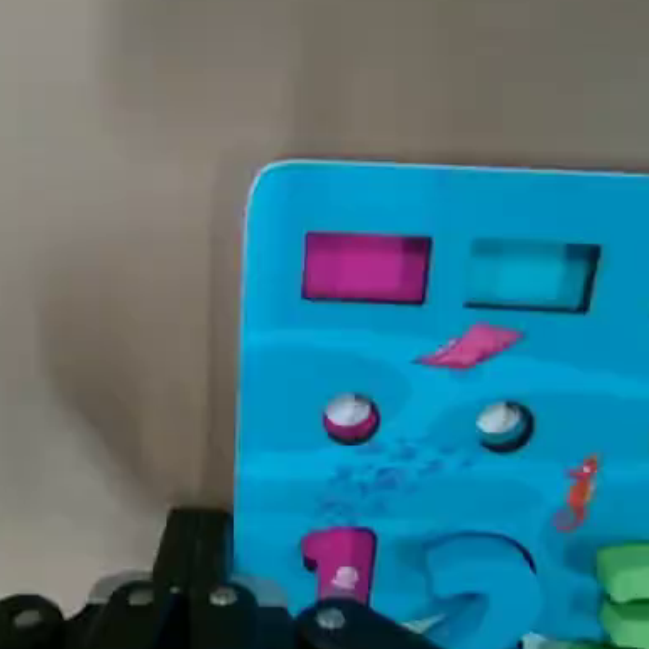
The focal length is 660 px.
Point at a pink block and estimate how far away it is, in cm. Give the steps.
Pixel: (347, 266)
Edges: (305, 265), (426, 270)
Size in the image = √((426 − 305)² + (270 − 265)²) = 121 px
Real size ≈ 2.3 cm
Depth = focal length × real size / size in the image = 660 × 2.3 / 121 = 12.5 cm
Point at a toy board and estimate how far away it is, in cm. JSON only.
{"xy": [505, 424], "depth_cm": 13.5}
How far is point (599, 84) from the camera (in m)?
0.124
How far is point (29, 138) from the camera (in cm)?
13.2
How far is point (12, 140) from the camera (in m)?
0.133
